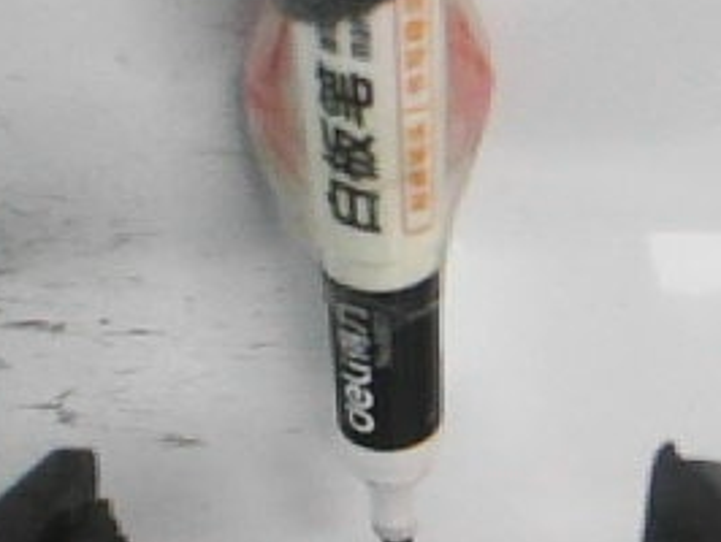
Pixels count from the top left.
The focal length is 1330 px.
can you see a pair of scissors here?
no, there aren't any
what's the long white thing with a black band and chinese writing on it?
it's a whiteboard marker.
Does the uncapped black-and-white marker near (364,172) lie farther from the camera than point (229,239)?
no
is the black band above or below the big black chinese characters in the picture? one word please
below
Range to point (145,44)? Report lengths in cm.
16.3 centimeters
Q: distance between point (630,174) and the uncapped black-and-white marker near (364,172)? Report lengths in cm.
4.8 centimeters
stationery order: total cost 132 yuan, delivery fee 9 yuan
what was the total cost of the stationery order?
the total cost was 132 yuan.
